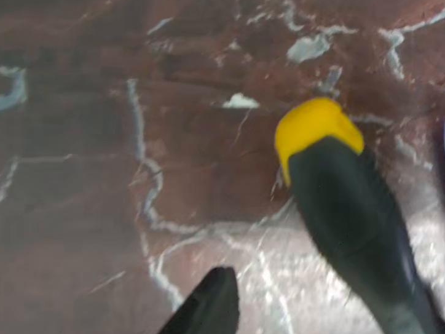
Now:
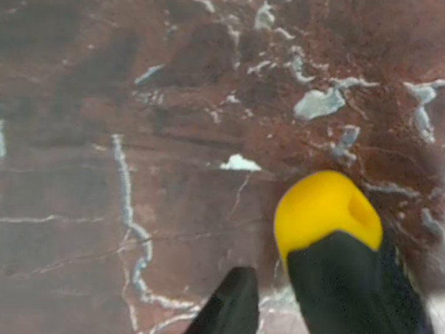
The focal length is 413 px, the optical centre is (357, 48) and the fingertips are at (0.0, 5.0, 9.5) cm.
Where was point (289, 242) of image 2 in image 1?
[289, 148]
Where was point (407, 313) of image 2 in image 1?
[387, 202]
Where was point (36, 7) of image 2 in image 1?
out of view
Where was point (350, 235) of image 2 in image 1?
[339, 140]
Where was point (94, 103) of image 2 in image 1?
[110, 52]
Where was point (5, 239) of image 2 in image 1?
[25, 178]
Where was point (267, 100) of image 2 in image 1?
[263, 46]
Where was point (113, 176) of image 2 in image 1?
[127, 117]
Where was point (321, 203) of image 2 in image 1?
[316, 117]
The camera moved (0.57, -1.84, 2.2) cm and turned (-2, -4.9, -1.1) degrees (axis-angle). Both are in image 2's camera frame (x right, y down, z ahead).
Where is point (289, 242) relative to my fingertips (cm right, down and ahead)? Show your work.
In image 1: (289, 148)
Lens distortion: small
Without the rotation = (289, 148) rotated by (2, 4.9, 1.1) degrees = (324, 131)
Parallax in y = 131 - 242 = -111 px
Pixels from centre = 131 - 48 = 83 px
Depth = (focal length * move down - pixels from centre * move ahead) / parallax = (413 * (-1.84) - 83 * 2.2) / (-111) = (-759.92 - 182.6) / (-111) = -942.52 / (-111) = 8.5 cm
Right of the camera: about -1.4 cm
Down from the camera: about 3.7 cm
Offset = (right, down, depth) - fingertips = (-1.4, 3.7, 8.5) - (0.0, 5.0, 9.5) = (-1.4, -1.3, -1.0) cm
Between the fingers? maybe
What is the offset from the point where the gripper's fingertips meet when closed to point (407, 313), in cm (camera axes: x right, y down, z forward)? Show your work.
In image 1: (387, 202)
Lens distortion: small
Without the rotation = (387, 202) rotated by (2, 4.9, 1.1) degrees = (419, 188)
Parallax in y = 188 - 313 = -125 px
Pixels from centre = 188 - 48 = 140 px
Depth = (focal length * move down - pixels from centre * move ahead) / parallax = (413 * (-1.84) - 140 * 2.2) / (-125) = (-759.92 - 308) / (-125) = -1067.92 / (-125) = 8.5 cm
Right of the camera: about 1.0 cm
Down from the camera: about 5.1 cm
Offset = (right, down, depth) - fingertips = (1.0, 5.1, 8.5) - (0.0, 5.0, 9.5) = (1.0, 0.1, -1.0) cm
Between the fingers? yes
